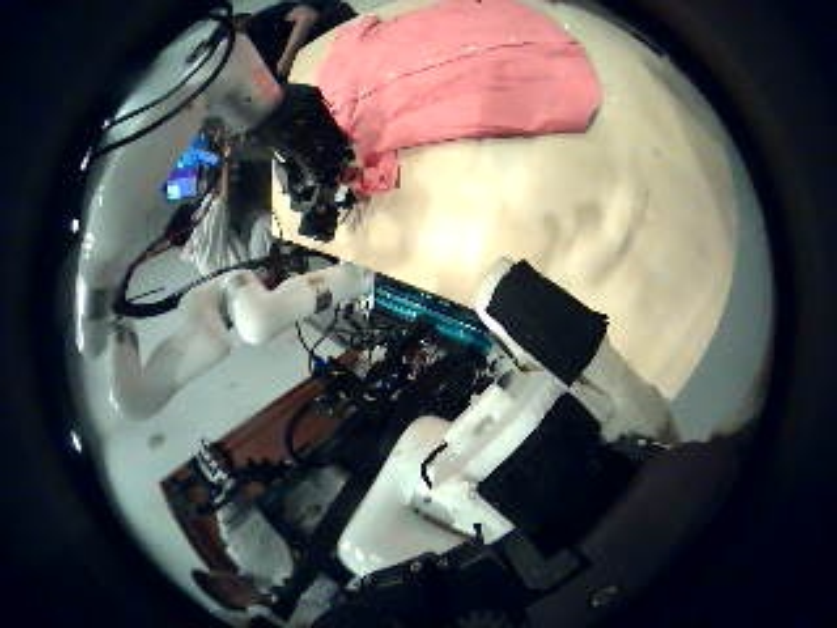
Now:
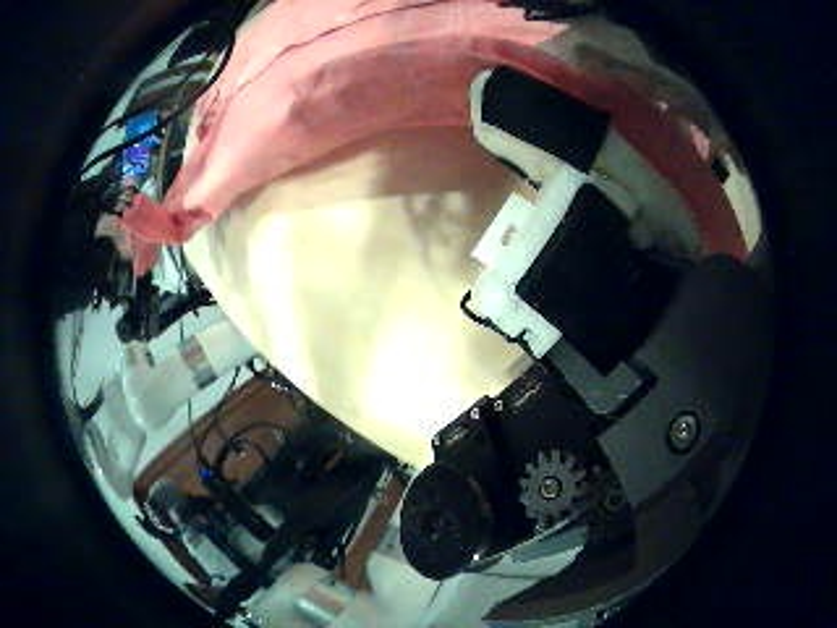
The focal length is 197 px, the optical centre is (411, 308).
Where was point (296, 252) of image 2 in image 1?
[441, 176]
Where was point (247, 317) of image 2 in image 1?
[376, 243]
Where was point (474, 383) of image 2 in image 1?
[537, 213]
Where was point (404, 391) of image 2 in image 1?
[504, 234]
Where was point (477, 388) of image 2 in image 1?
[539, 215]
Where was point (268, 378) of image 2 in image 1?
[361, 325]
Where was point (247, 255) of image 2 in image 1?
[393, 191]
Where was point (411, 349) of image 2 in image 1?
[506, 204]
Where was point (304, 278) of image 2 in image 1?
[445, 188]
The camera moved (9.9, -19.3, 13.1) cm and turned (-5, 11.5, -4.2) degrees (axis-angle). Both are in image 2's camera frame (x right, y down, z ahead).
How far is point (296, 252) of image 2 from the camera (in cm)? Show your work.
Same point in image 1: (441, 176)
Lens distortion: too large to triangulate
Depth by eye ~ 13.7 cm
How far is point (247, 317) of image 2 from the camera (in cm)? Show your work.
Same point in image 1: (376, 243)
Lens distortion: too large to triangulate
Depth by eye ~ 23.5 cm
